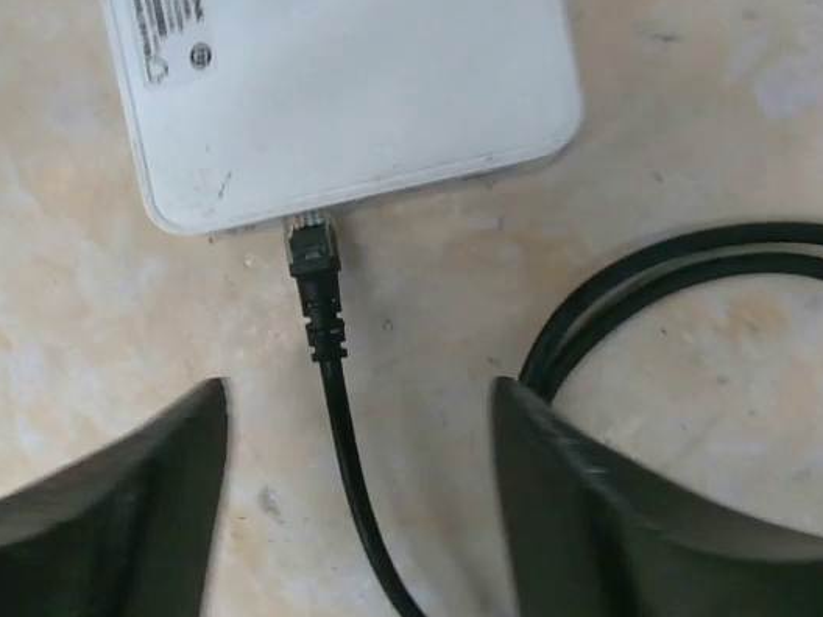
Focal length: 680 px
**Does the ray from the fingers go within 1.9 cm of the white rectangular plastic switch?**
No

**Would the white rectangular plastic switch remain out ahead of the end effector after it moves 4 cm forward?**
Yes

